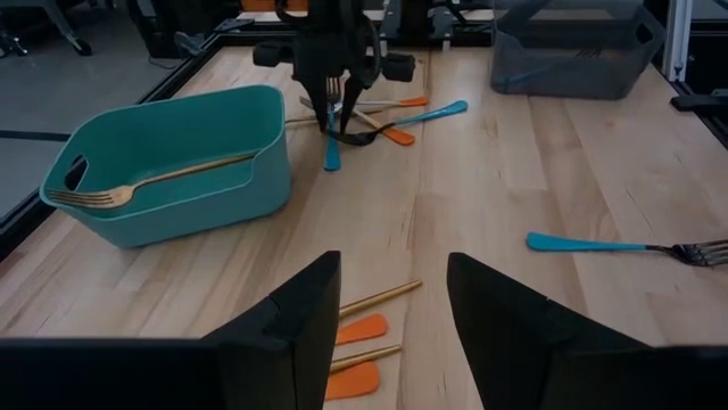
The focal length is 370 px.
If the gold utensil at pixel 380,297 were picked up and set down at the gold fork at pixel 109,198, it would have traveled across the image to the left.
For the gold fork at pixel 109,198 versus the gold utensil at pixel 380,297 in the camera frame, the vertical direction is up.
